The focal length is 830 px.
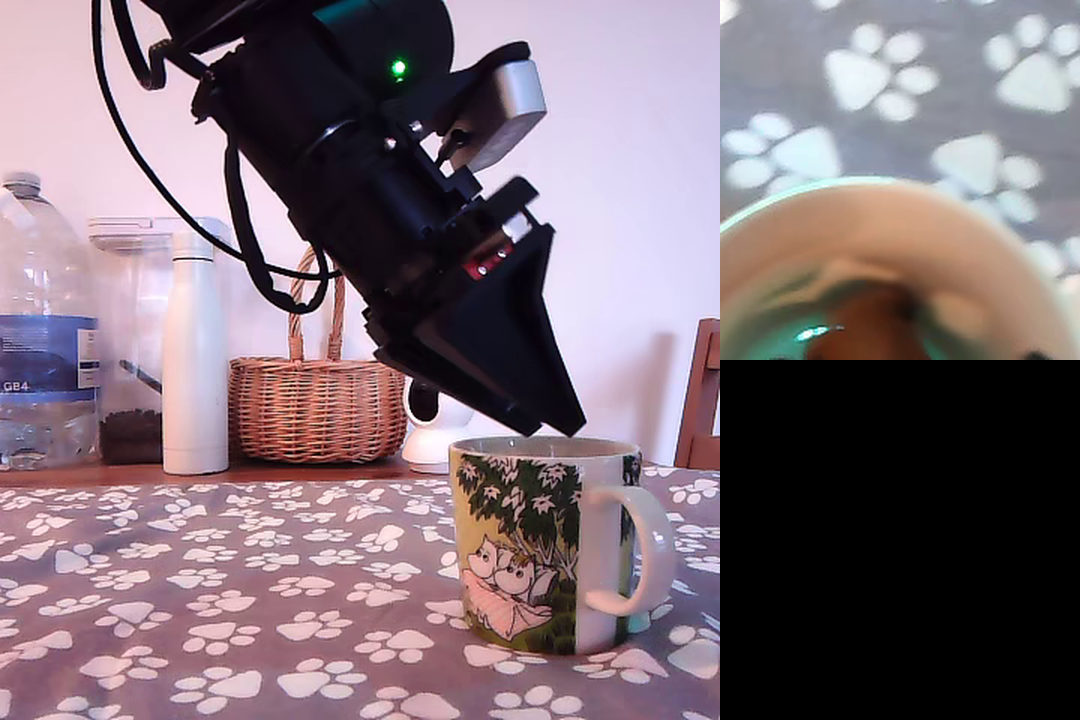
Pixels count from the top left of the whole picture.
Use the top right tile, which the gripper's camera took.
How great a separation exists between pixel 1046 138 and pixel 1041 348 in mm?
99

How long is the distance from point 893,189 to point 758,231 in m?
0.027

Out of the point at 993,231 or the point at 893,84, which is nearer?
the point at 993,231

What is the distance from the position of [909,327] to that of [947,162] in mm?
59

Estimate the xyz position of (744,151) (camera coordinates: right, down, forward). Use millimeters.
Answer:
(-44, -8, 234)

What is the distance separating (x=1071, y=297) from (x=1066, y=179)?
0.035 meters

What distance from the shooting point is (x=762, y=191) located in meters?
0.230

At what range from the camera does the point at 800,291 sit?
190mm

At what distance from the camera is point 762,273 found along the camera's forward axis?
0.559ft

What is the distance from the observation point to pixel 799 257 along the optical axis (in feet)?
0.567

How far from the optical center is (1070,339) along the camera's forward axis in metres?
0.148

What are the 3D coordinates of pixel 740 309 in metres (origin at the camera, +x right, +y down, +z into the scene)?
(-0.034, 0.028, 0.175)

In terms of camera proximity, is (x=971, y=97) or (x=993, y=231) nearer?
(x=993, y=231)

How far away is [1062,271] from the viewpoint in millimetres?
232

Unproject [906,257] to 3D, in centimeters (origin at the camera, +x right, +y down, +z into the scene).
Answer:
(0.1, 1.7, 17.6)

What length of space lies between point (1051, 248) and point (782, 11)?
0.106 meters

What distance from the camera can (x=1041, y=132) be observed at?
0.246 metres

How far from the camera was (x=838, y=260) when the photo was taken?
180 mm

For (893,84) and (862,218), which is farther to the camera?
(893,84)

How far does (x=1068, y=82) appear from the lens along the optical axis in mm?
252
